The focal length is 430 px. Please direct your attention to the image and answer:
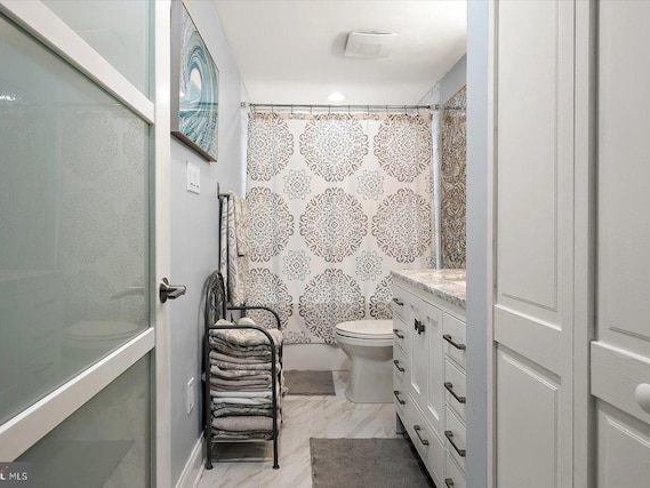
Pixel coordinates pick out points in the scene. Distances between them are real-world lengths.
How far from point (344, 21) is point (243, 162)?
1.63 meters

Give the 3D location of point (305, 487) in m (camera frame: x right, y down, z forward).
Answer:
(-0.09, 1.06, 1.86)

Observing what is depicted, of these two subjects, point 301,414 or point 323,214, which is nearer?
point 301,414

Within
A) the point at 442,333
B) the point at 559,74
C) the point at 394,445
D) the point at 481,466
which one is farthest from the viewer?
the point at 394,445

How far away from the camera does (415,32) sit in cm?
259

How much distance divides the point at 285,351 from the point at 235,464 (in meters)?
1.50

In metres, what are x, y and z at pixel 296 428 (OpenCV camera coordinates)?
(-0.17, 1.07, 2.47)

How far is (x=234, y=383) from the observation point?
2043 millimetres

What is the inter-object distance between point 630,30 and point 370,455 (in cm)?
206

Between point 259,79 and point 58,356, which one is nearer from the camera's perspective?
point 58,356

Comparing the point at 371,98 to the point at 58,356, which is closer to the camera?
the point at 58,356

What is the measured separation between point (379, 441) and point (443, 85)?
259cm

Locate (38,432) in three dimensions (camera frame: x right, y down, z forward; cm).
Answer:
(-40, 26, 58)

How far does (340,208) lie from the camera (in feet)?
11.1

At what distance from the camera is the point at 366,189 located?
3382mm

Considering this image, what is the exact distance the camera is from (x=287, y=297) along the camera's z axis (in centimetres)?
339

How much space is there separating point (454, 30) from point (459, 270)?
4.73ft

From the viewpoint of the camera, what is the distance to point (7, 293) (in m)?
0.54

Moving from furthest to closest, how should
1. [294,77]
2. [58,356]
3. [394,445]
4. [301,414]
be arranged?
[294,77], [301,414], [394,445], [58,356]

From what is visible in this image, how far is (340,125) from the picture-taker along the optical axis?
133 inches

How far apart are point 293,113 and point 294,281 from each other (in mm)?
1326

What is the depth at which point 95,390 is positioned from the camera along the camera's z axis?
0.75 meters

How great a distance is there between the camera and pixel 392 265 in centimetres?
341
